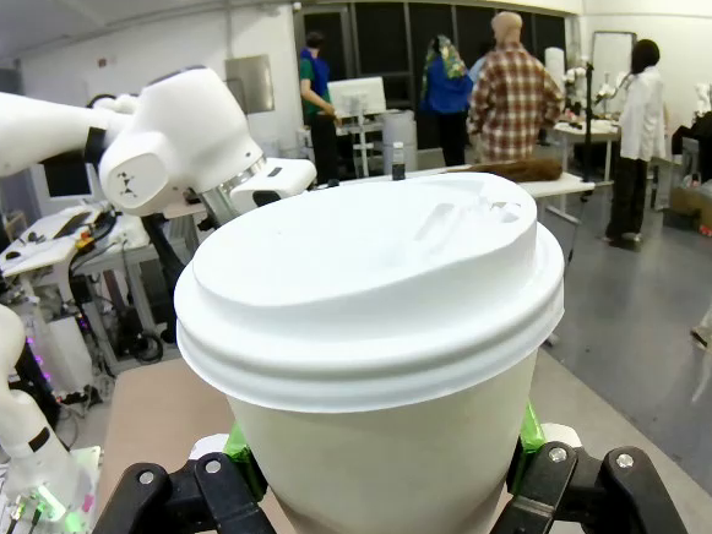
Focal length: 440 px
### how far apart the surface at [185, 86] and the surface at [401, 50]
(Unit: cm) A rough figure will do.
656 centimetres

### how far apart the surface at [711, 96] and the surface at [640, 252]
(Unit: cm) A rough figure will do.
255 centimetres

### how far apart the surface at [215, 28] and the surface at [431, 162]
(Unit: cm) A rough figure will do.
356 centimetres

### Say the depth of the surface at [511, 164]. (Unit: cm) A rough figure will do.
197 centimetres

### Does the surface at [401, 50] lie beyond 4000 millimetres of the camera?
yes

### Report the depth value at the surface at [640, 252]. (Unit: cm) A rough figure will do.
295 centimetres

